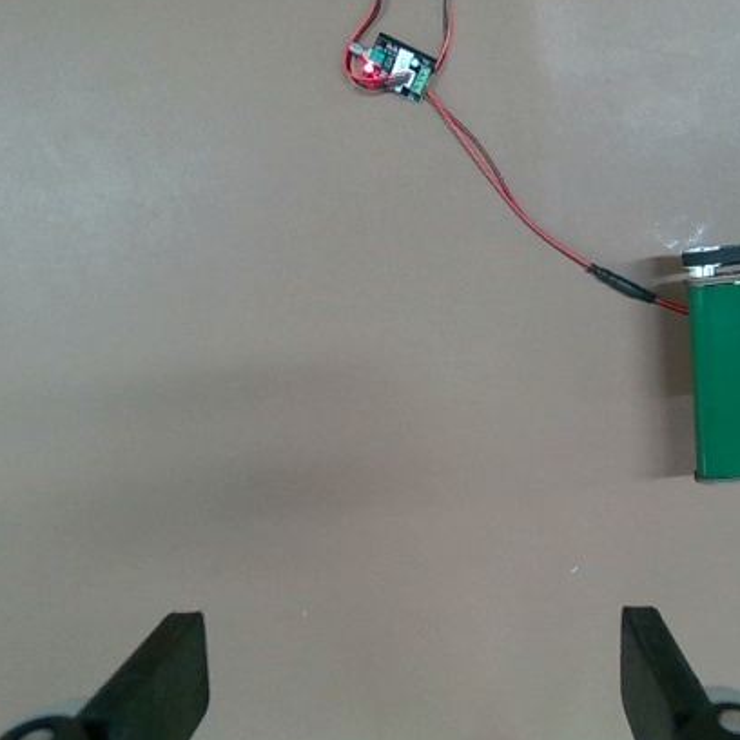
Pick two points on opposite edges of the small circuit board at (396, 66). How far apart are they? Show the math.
Physical size: about 5.0 cm
Edges: (368, 53), (427, 81)
Size in pixels = sqrt((427 - 368)^2 + (81 - 53)^2) = 65 px
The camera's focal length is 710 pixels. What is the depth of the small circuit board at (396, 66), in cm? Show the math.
Distance = focal length * physical size / size in pixels = 710 * 5.0 / 65 = 54.6 cm
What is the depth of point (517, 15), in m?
0.54
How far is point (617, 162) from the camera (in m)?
0.56
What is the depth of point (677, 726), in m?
0.11
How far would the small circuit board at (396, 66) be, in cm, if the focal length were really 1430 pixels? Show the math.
Distance = focal length * physical size / size in pixels = 1430 * 5.0 / 65 = 110.0 cm
